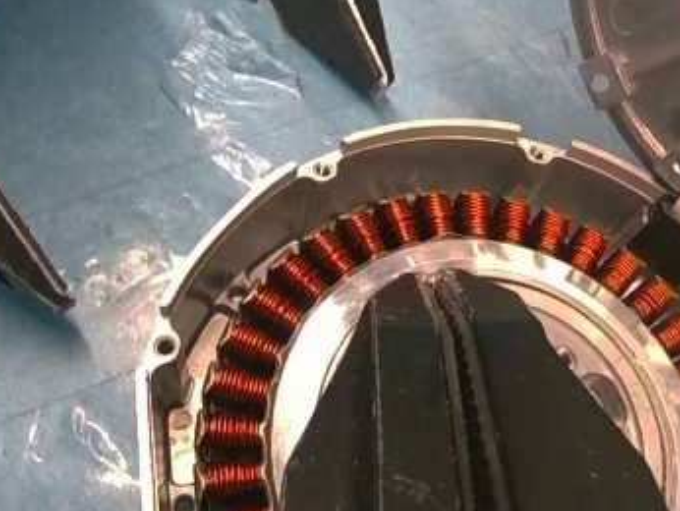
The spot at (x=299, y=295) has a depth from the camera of 0.11 metres.
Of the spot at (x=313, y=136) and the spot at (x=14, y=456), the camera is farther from the spot at (x=313, y=136).
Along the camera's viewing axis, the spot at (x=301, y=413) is 0.11 metres out.
